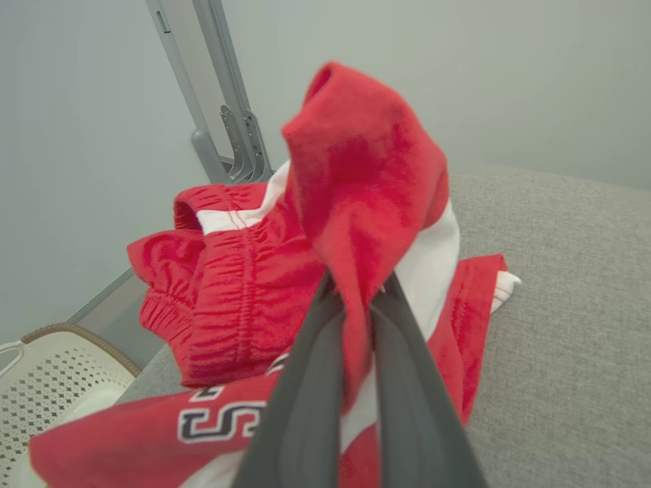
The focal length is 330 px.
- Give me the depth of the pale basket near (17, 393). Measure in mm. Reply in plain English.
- The camera is separated from the pale basket near (17, 393) by 506 mm.
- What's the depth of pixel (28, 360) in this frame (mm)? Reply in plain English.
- Measured from the camera, pixel (28, 360) is 502 mm away.
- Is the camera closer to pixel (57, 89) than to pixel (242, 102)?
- yes
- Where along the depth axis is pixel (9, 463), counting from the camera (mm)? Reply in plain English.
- The distance between the lens and pixel (9, 463) is 509 mm.
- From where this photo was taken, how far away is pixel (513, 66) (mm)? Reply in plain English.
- Pixel (513, 66) sits 449 mm from the camera.
